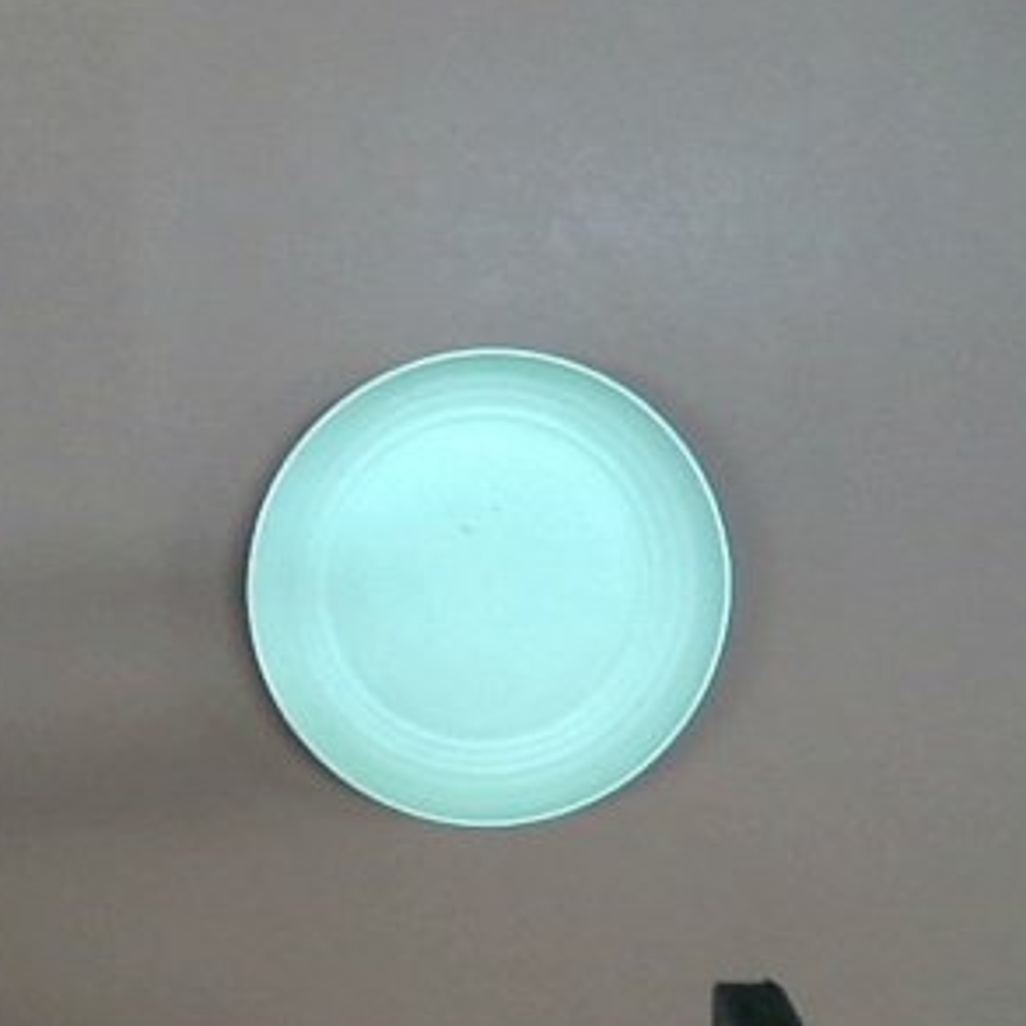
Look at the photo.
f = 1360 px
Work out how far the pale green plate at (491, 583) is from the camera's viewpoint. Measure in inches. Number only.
25.4
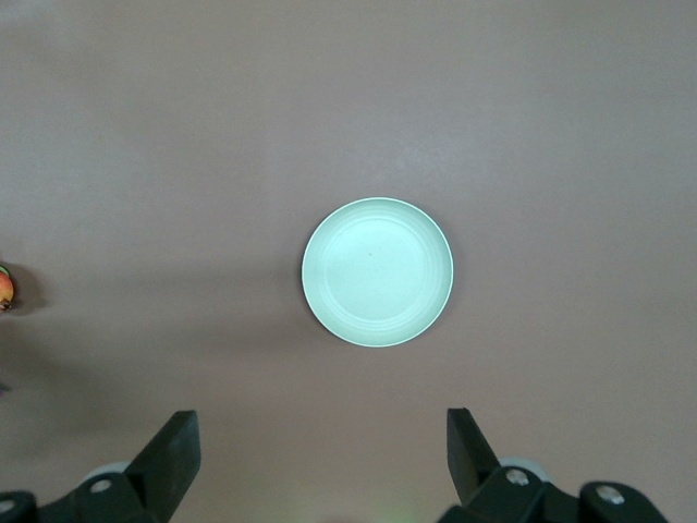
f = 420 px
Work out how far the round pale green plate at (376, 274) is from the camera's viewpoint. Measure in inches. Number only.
25.2
